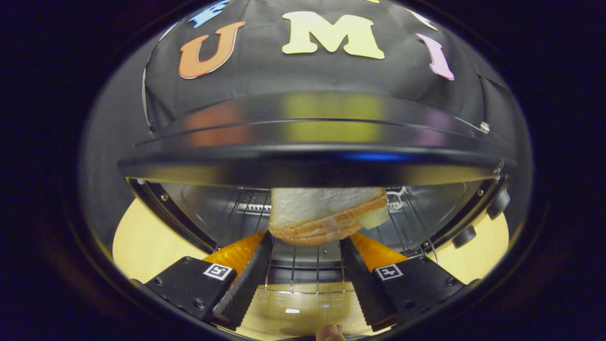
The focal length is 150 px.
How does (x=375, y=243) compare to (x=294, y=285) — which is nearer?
(x=375, y=243)

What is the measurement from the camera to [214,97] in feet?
1.278

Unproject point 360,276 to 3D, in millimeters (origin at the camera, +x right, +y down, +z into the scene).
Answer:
(38, 81, 71)

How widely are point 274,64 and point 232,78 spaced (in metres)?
0.144

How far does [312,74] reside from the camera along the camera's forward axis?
1.200 ft

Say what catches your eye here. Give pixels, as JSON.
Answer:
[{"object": "rack", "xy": [303, 275]}]

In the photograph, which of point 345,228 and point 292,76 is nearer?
point 345,228

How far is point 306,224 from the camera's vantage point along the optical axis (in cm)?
10.6

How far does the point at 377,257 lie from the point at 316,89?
46.0 cm

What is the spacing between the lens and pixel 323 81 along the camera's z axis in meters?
0.374

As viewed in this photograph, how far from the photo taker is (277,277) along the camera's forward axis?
0.441 feet

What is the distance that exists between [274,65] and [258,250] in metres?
0.506

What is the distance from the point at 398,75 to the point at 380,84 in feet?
0.316

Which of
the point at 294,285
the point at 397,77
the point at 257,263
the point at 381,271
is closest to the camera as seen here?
the point at 381,271

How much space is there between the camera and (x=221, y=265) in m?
0.072

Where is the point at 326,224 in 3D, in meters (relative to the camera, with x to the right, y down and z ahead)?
(0.017, 0.046, 0.107)

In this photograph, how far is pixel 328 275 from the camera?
13.7 cm

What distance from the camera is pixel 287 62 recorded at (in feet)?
1.137
